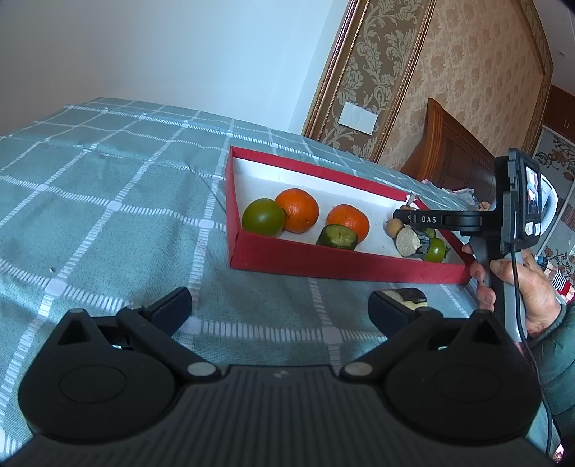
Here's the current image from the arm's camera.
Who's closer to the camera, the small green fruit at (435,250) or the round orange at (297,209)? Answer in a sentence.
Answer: In the comparison between the small green fruit at (435,250) and the round orange at (297,209), the closer to the camera is the round orange.
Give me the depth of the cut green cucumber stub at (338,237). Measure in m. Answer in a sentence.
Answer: Seen from the camera, the cut green cucumber stub at (338,237) lies at a depth of 0.216m.
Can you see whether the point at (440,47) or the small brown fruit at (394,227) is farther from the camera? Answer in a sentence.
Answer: Of the point at (440,47) and the small brown fruit at (394,227), the more distant from the viewpoint is the point at (440,47).
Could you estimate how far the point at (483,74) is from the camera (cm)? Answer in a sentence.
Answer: The estimated depth of the point at (483,74) from the camera is 108.3cm.
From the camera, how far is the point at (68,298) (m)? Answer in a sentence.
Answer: The distance between the lens and the point at (68,298) is 0.115m.
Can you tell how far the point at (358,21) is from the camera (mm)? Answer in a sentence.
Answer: From the lens, the point at (358,21) is about 677mm away.
